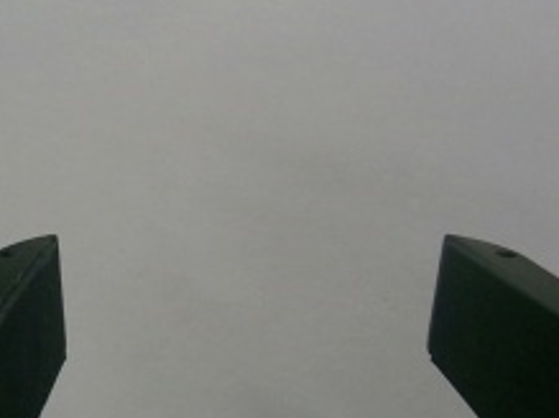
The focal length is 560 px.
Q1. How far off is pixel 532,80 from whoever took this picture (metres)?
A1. 0.23

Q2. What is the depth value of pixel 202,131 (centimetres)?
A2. 23

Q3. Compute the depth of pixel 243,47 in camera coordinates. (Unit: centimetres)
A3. 25

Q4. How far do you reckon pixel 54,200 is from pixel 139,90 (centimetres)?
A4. 6

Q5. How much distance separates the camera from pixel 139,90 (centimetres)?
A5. 24

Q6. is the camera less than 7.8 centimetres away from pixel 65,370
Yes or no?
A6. No

